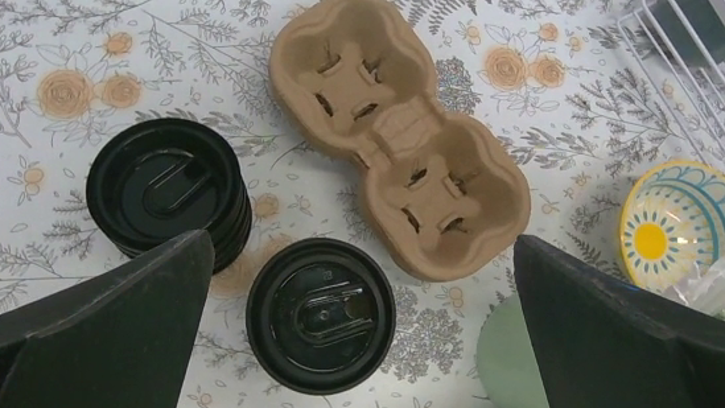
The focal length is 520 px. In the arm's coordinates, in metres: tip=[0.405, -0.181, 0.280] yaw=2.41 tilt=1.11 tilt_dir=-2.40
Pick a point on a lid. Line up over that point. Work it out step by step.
Lid: at (321, 312)
Going straight down, the gripper lands at: (310, 273)
Error right in the picture ≈ 0.007 m
Error up in the picture ≈ -0.021 m
Picture right, in the arm's axes = (cos(yaw), sin(yaw)) = (cos(2.41), sin(2.41)) = (-0.744, 0.668)
Picture up, in the arm's axes = (-sin(yaw), cos(yaw)) = (-0.668, -0.744)
Move = error right * picture right + error up * picture up = 0.007 * (-0.744, 0.668) + (-0.021) * (-0.668, -0.744) = (0.009, 0.020) m
New position = tip + move = (0.405, -0.181) + (0.009, 0.020) = (0.414, -0.161) m
Distance to move = sqrt(0.009^2 + 0.020^2) = 0.022 m
Already lined up (within 0.02 m)? 0.022 >= 0.02, so no
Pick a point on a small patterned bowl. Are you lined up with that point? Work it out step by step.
Small patterned bowl: at (686, 218)
Going straight down, the gripper lands at: (310, 273)
Error right in the picture ≈ 0.327 m
Error up in the picture ≈ 0.055 m
Picture right, in the arm's axes = (cos(yaw), sin(yaw)) = (cos(2.41), sin(2.41)) = (-0.744, 0.668)
Picture up, in the arm's axes = (-sin(yaw), cos(yaw)) = (-0.668, -0.744)
Move = error right * picture right + error up * picture up = 0.327 * (-0.744, 0.668) + 0.055 * (-0.668, -0.744) = (-0.280, 0.178) m
New position = tip + move = (0.405, -0.181) + (-0.280, 0.178) = (0.125, -0.003) m
Distance to move = sqrt((-0.280)^2 + 0.178^2) = 0.332 m
Lined up (within 0.02 m)? 0.332 >= 0.02, so no
